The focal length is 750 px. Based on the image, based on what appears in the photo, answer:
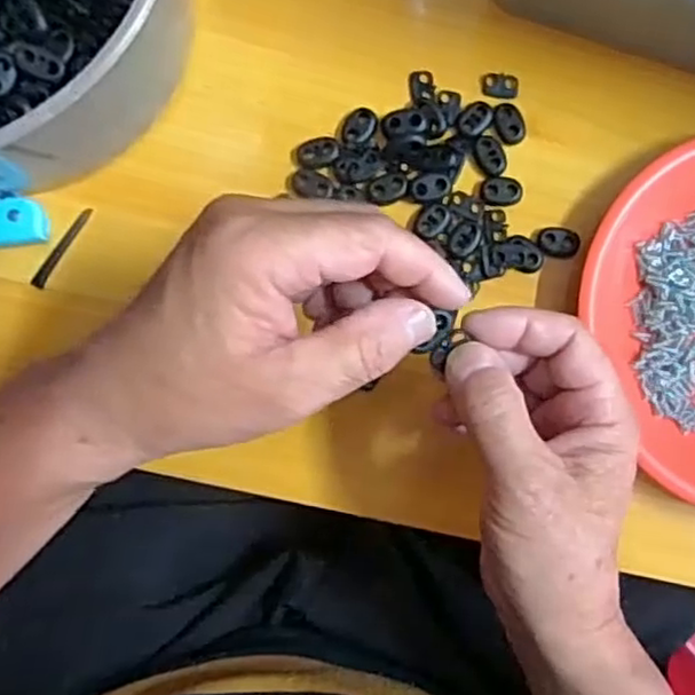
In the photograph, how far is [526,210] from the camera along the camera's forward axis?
0.380 meters

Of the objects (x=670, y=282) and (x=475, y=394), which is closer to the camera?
(x=475, y=394)

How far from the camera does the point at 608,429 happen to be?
0.279 metres

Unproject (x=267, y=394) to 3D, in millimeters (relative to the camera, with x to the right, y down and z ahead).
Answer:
(-23, 16, 262)

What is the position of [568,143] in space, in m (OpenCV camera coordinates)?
(0.118, -0.108, 0.383)

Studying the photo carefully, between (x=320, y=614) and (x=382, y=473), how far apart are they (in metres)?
0.106

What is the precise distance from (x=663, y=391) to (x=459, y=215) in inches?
5.43

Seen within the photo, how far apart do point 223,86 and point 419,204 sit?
115 millimetres

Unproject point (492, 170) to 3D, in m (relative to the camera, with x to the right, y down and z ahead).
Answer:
(0.077, -0.091, 0.381)

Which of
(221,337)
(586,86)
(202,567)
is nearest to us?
(221,337)

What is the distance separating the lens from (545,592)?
0.269 metres

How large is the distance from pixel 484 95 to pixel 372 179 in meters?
0.074

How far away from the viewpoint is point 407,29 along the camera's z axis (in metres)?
0.400

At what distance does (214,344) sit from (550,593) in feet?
0.484

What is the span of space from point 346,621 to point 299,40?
314mm

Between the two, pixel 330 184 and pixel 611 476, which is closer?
pixel 611 476

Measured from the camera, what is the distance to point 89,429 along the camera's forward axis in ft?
0.894

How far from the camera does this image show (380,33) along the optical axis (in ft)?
1.316

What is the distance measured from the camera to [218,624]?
43.5 centimetres

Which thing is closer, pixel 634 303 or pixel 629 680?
pixel 629 680

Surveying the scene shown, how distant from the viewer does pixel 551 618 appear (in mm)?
272

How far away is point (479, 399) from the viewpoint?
0.278m

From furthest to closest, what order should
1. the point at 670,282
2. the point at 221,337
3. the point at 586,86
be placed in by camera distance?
the point at 586,86
the point at 670,282
the point at 221,337
